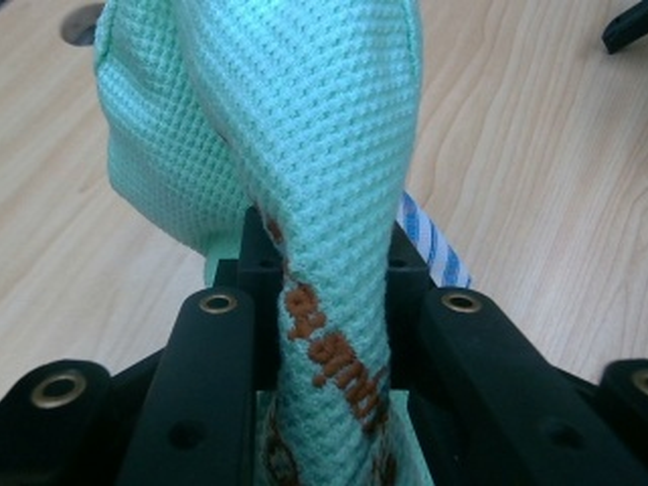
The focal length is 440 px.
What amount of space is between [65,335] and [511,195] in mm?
264

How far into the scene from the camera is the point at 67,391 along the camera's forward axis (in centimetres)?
5.8

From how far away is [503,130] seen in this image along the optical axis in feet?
0.938

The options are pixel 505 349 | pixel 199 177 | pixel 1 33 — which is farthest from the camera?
pixel 1 33

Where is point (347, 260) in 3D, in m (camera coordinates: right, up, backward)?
(0.004, -0.003, -0.076)

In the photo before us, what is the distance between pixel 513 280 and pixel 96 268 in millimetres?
232

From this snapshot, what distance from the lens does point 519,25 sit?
326 mm

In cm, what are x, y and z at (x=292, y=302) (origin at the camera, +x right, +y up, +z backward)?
(-0.6, -1.0, -7.5)

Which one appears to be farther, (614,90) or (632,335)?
(614,90)

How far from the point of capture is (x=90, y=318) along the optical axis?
231 millimetres

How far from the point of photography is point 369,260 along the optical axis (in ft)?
0.255

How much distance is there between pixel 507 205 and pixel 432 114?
0.077m

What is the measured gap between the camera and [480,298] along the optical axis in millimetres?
82

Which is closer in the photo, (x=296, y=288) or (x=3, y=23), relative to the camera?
(x=296, y=288)

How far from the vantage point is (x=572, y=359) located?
225 mm

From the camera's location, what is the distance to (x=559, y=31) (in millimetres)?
323

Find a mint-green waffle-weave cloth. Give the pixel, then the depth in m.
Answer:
(300, 150), 0.076 m

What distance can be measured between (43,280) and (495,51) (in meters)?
0.329
